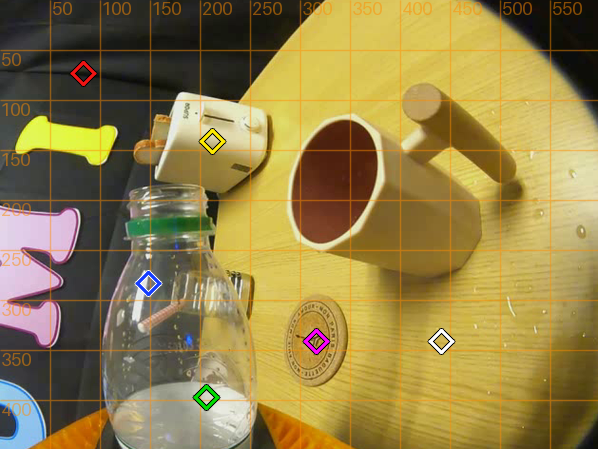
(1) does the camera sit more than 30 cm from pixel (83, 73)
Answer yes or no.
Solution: Yes
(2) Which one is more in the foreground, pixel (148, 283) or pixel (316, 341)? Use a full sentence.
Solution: Of pixel (148, 283) and pixel (316, 341), nearest the camera position is pixel (148, 283).
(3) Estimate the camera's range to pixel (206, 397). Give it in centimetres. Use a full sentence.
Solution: Pixel (206, 397) has a depth from the camera of 8 cm.
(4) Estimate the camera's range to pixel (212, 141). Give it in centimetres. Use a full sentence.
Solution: From the viewpoint of this photo, pixel (212, 141) is 43 cm away.
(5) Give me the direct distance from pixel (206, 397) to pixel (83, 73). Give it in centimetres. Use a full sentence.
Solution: From pixel (206, 397) to pixel (83, 73) it is 114 cm.
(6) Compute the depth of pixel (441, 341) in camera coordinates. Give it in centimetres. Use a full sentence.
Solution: In camera coordinates, pixel (441, 341) has a depth of 19 cm.
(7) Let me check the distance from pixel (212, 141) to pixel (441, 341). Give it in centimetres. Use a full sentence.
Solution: In the real scene, pixel (212, 141) and pixel (441, 341) are separated by 39 cm, point to point.
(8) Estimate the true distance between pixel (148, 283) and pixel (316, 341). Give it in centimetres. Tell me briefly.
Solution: Straight-line distance, pixel (148, 283) to pixel (316, 341): 23 cm.
